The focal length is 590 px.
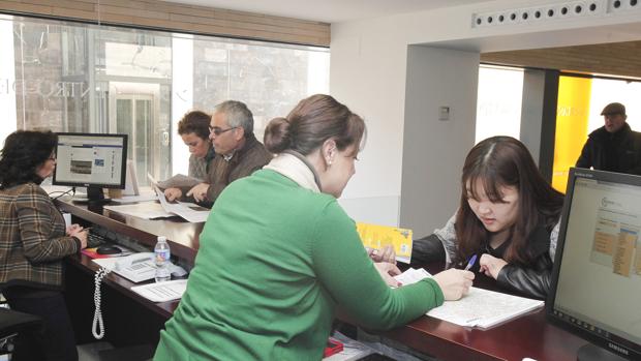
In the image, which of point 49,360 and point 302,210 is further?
point 49,360

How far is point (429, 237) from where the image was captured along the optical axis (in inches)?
84.2

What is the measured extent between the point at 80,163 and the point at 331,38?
141 inches

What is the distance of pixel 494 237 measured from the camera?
1.99 m

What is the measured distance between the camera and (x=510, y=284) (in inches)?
66.4

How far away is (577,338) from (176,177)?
107 inches

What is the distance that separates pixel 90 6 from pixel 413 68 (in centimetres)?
292

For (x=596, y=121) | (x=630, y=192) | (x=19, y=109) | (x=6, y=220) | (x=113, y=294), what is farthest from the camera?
(x=596, y=121)

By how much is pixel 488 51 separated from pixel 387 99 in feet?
3.81

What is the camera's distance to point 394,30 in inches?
226

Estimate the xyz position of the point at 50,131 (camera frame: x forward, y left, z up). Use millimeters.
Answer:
(3027, 1390, 250)

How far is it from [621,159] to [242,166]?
4.58 m

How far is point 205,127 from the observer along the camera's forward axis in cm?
400

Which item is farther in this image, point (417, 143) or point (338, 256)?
point (417, 143)

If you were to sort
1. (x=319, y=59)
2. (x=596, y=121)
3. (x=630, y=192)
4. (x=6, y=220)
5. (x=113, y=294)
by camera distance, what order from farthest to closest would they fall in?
(x=596, y=121)
(x=319, y=59)
(x=113, y=294)
(x=6, y=220)
(x=630, y=192)

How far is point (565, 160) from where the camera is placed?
7723 millimetres

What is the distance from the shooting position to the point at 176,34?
5582 millimetres

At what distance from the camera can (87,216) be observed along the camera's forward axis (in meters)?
3.10

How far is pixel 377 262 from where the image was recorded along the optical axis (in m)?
1.90

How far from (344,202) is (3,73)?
312cm

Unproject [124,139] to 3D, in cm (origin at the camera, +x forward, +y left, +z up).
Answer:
(358, 119, 25)

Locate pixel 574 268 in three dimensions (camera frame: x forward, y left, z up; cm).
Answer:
(126, -54, -19)
